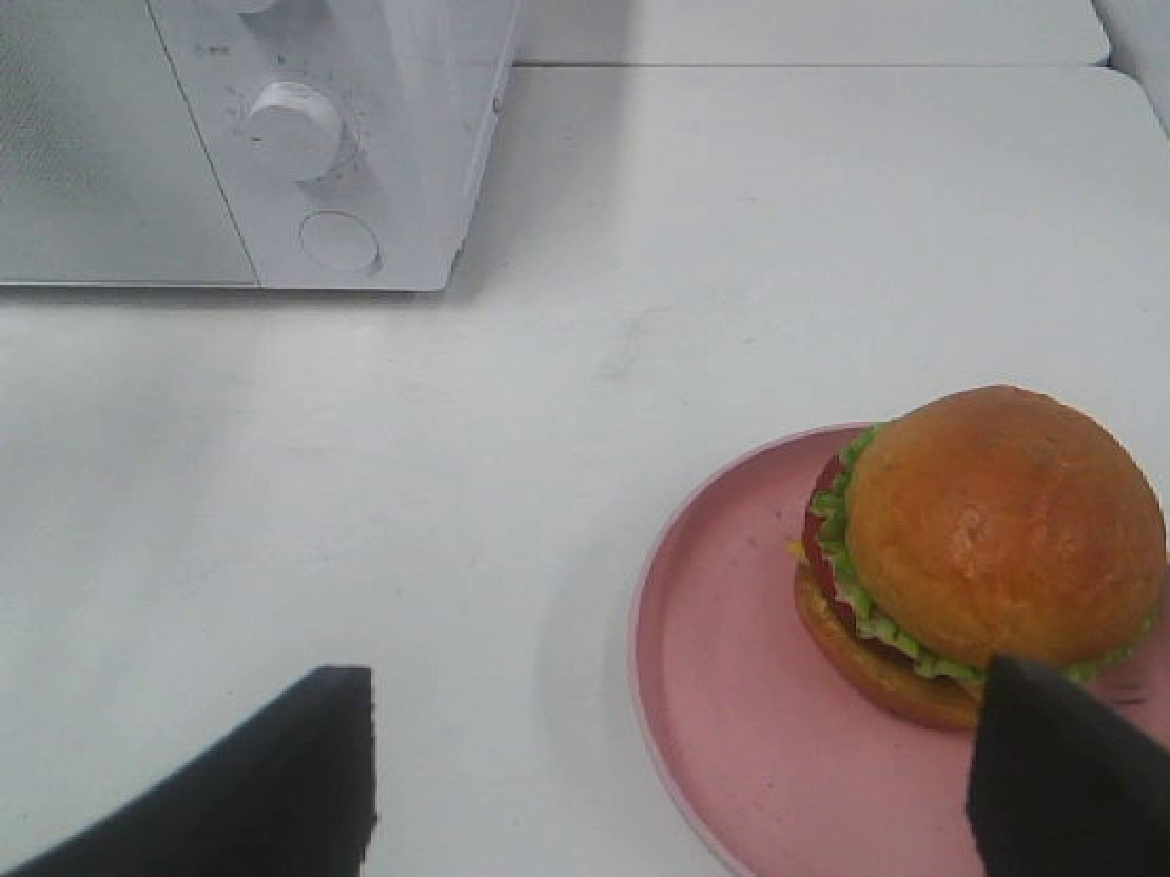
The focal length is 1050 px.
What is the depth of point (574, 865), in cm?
35.1
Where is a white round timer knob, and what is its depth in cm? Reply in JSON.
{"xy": [291, 125], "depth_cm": 43.5}
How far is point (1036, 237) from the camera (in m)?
0.576
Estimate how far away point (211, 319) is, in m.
0.534
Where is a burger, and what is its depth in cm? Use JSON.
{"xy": [985, 525], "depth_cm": 32.7}
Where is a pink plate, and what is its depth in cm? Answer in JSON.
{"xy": [831, 800], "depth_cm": 36.0}
